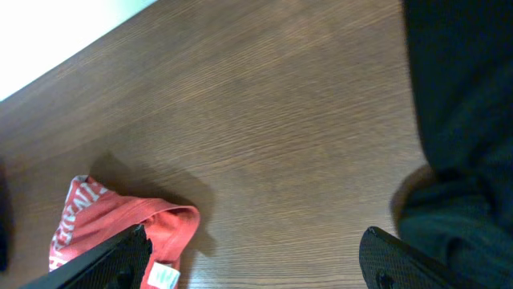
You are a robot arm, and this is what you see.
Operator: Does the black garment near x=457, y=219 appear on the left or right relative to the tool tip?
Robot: right
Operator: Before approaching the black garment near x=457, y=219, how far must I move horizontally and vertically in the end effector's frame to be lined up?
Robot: right by 17.5 centimetres, down by 8.1 centimetres
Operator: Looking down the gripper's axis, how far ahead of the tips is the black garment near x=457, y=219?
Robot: roughly 10.5 centimetres
